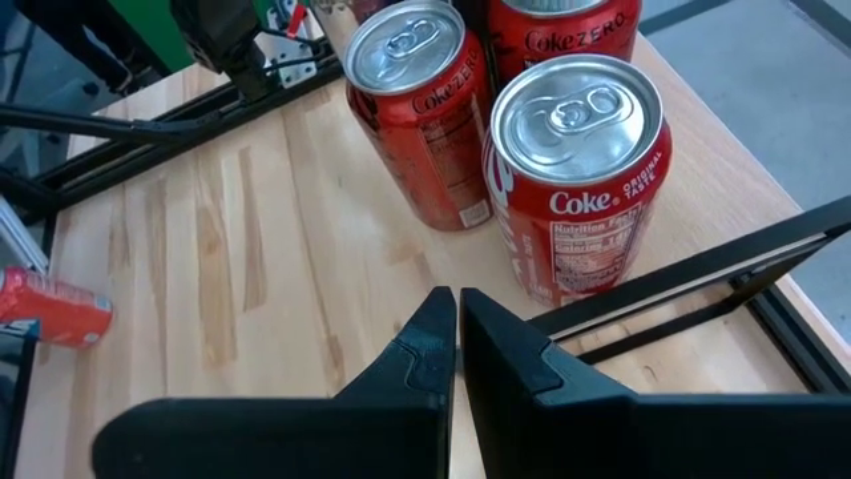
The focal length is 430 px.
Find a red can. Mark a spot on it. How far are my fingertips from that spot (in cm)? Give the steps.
Where the fingertips would meet: at (464, 307), depth ≈ 10.9 cm
Red can: at (541, 28), depth ≈ 17.5 cm
Ahead = object depth - fingertip depth = 17.5 - 10.9 = 6.6 cm
Right of the fingertips ≈ 3.8 cm
Down from the fingertips ≈ -10.2 cm
Straight-line distance = √(ahead² + right² + down²) = √(6.6² + 3.8² + (-10.2)²) = 12.7 cm
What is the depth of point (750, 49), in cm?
137.9
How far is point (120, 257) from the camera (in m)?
0.56
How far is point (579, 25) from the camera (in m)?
0.17
